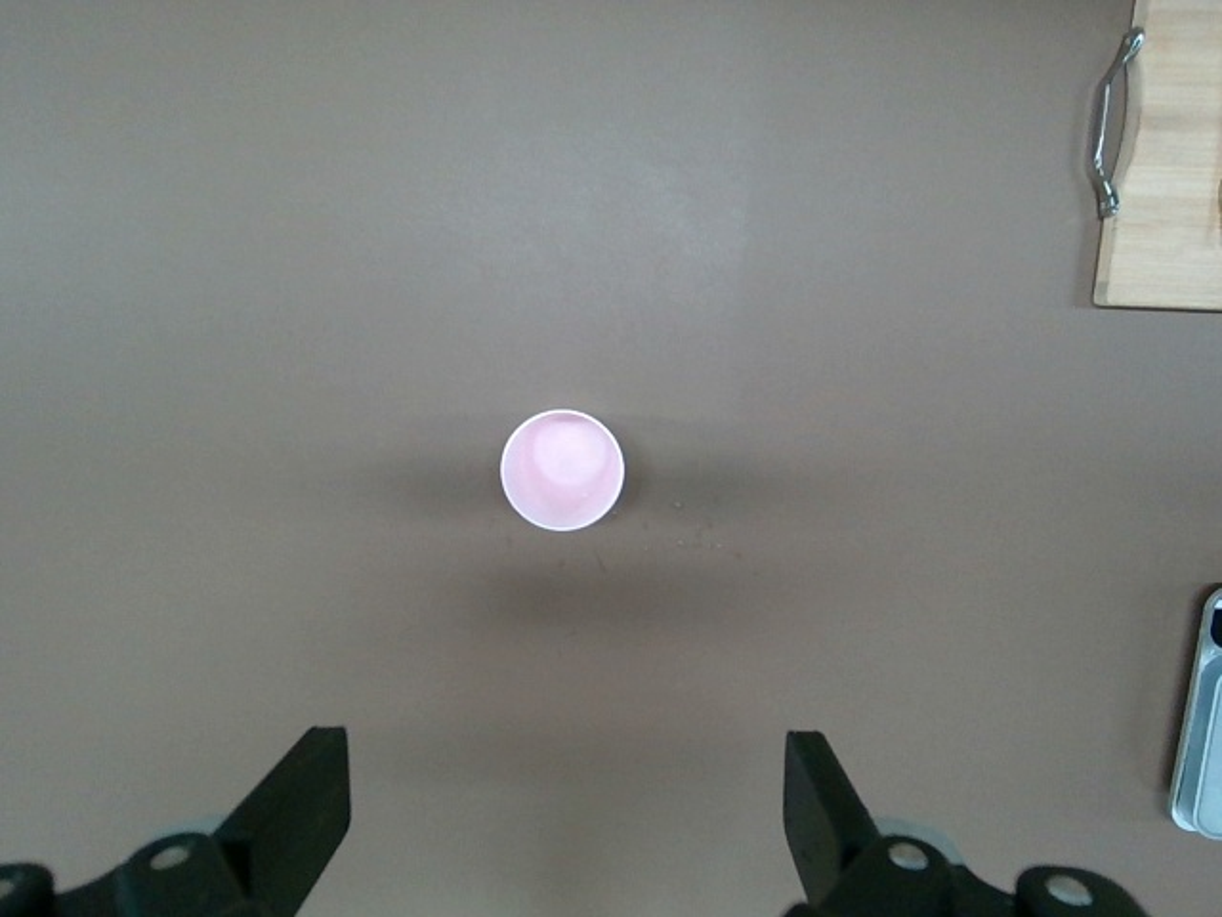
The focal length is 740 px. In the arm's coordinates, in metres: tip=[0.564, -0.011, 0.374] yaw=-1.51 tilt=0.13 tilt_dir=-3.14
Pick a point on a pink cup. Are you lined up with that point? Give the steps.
Pink cup: pixel (562, 459)
Going straight down, the gripper lands at: (605, 446)
Gap right in the image ≈ -0.031 m
Gap up in the image ≈ -0.010 m
Image right, in the arm's axes = (cos(yaw), sin(yaw)) = (cos(-1.51), sin(-1.51)) = (0.061, -0.998)
Image up, in the arm's axes = (-sin(yaw), cos(yaw)) = (0.998, 0.061)
Move = gap right · image right + gap up · image up = -0.031 · (0.061, -0.998) + (-0.010) · (0.998, 0.061) = (-0.012, 0.030) m
Goal = tip + move = (0.564, -0.011) + (-0.012, 0.030) = (0.552, 0.019) m
Distance to move = √((-0.012)² + 0.030²) = 0.032 m
Lined up (within 0.02 m)? 0.032 ≥ 0.02, so no
